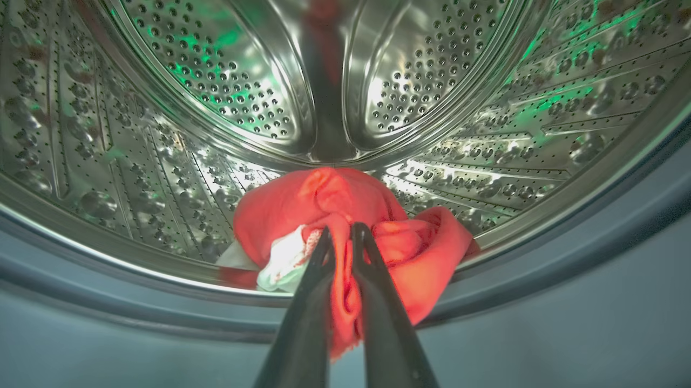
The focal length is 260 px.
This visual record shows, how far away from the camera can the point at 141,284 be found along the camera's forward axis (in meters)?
0.132
